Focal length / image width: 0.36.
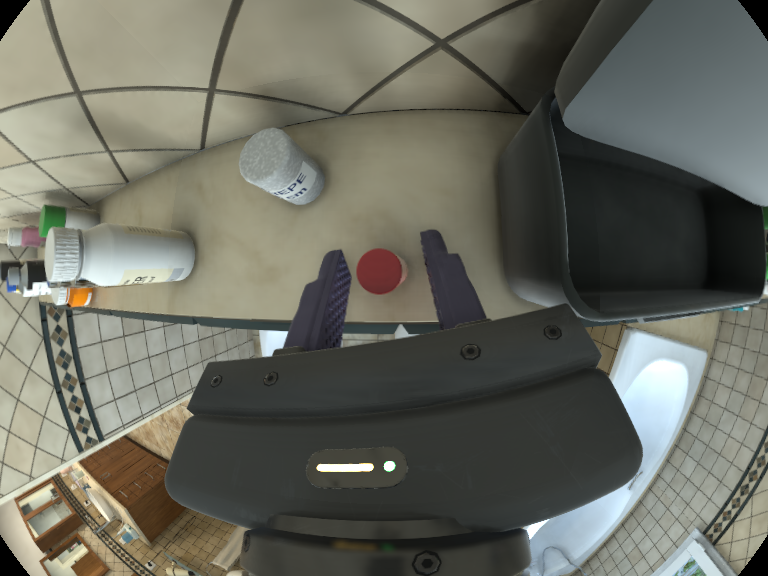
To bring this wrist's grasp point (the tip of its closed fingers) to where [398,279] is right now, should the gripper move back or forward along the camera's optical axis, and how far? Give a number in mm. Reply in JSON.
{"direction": "back", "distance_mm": 35}

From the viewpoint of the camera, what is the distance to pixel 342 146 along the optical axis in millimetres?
186

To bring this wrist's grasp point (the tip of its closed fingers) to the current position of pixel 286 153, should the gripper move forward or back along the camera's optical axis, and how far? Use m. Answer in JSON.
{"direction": "back", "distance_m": 0.021}

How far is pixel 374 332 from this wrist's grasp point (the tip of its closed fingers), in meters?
0.068

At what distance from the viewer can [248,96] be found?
0.140m

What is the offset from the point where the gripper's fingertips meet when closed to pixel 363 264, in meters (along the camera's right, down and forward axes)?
(-0.009, 0.008, -0.034)

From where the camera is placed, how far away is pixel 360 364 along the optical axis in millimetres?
63

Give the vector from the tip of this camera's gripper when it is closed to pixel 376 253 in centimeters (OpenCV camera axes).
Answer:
(-0.3, 0.3, -3.5)

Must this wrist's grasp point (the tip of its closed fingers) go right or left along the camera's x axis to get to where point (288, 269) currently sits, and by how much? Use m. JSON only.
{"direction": "left", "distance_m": 0.072}

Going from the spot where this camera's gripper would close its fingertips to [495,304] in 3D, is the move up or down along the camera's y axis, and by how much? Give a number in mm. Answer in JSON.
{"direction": "down", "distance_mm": 30}

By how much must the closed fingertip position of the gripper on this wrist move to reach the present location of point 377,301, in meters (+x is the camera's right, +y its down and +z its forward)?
(-0.005, 0.028, 0.039)

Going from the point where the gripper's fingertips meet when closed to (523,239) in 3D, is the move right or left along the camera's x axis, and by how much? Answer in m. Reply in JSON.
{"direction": "right", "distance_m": 0.075}

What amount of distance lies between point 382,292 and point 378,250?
18mm

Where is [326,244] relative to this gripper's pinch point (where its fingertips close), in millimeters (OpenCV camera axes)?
(-41, -13, 41)

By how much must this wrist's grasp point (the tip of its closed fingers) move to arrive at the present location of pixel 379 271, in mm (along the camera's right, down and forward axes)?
(-2, 11, -34)

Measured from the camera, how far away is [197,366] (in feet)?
3.355

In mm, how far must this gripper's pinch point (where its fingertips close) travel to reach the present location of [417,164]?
79

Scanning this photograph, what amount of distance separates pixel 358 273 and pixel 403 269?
2.2 cm

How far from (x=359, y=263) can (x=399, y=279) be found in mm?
19

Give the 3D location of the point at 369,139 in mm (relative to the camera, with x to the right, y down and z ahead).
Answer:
(-11, -110, 183)
